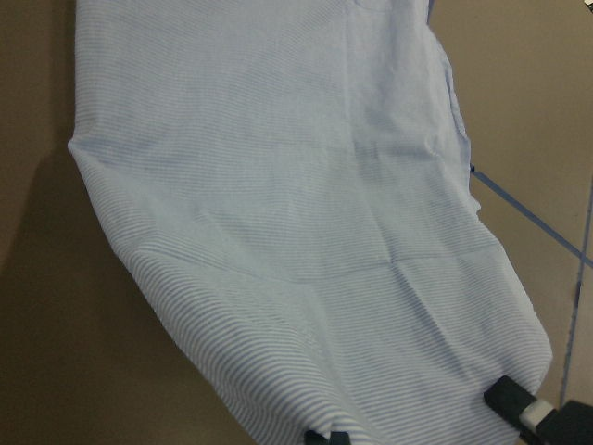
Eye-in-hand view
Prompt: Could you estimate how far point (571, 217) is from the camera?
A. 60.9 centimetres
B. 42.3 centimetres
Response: A

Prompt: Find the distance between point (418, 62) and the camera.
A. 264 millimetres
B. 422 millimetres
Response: B

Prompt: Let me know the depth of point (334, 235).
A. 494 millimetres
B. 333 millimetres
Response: B

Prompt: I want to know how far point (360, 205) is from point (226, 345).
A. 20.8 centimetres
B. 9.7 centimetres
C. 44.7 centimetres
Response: A

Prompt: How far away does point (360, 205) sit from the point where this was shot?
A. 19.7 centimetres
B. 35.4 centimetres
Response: B

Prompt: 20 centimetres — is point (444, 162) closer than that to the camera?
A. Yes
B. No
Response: B

